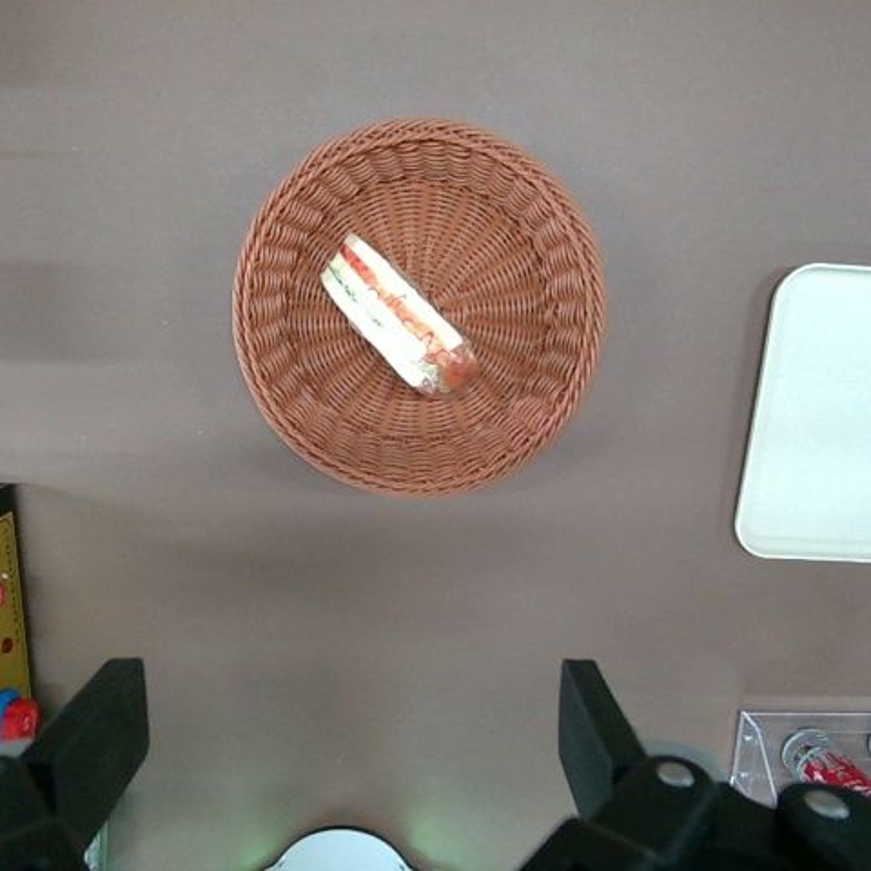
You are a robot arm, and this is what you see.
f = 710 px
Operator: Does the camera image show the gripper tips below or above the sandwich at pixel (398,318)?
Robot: below
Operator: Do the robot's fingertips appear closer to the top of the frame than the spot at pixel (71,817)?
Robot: yes
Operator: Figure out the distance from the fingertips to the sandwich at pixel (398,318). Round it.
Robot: 37 cm
